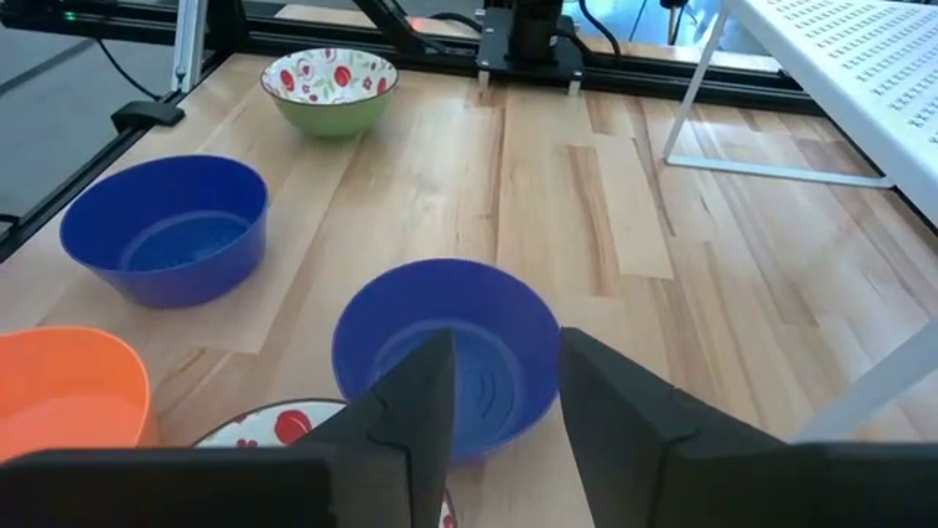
(1) Tell me the distance from the camera to the blue bowl seen at (x=496, y=352).
A. 65 cm B. 13 cm C. 30 cm
Solution: C
